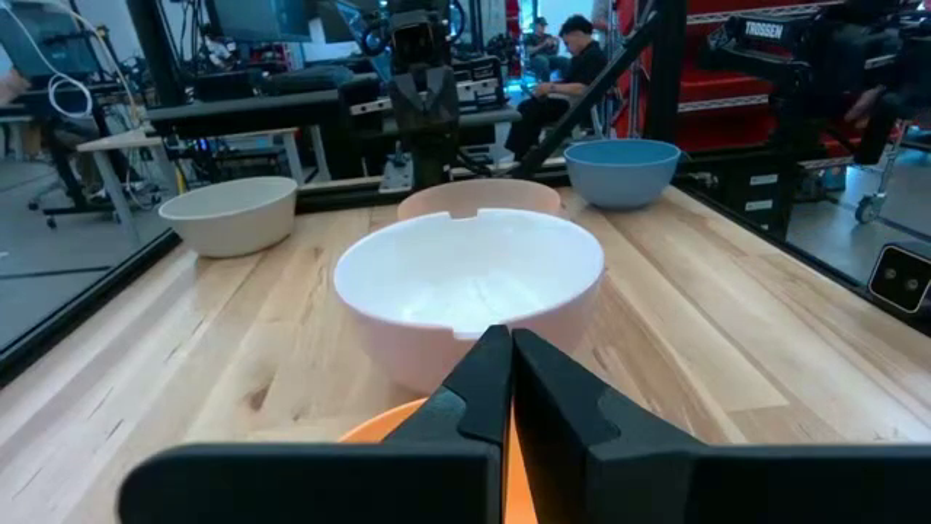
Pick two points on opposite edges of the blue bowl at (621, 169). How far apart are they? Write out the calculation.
True size: about 13.3 cm
Edge pixels: (569, 173), (674, 173)
Size in pixels = 674 - 569 = 105 px
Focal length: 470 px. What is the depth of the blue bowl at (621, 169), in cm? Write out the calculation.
Depth = focal length * true size / size in pixels = 470 * 13.3 / 105 = 59.5 cm
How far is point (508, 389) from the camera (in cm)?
7.6
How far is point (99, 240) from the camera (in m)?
3.366
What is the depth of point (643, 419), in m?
0.064
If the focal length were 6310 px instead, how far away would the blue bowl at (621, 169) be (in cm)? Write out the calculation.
Depth = focal length * true size / size in pixels = 6310 * 13.3 / 105 = 799.3 cm
